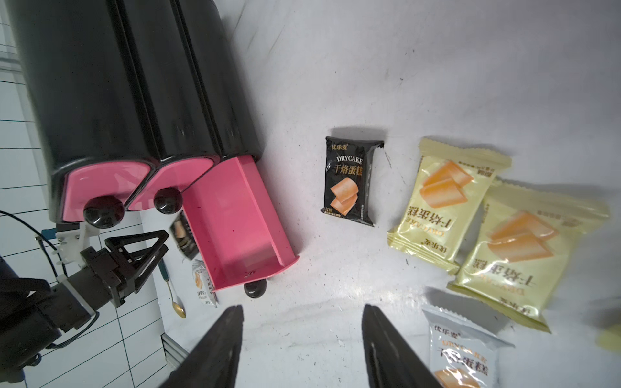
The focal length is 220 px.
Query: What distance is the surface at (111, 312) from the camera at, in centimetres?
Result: It's 58.4 centimetres away.
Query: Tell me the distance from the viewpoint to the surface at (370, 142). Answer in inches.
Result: Its depth is about 7.2 inches.
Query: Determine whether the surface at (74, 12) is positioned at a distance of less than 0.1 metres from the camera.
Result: No.
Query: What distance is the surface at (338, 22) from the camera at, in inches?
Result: 7.7 inches, roughly.
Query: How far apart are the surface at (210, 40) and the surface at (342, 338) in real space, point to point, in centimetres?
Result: About 34.8 centimetres apart.
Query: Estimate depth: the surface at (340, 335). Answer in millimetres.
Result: Roughly 248 millimetres.
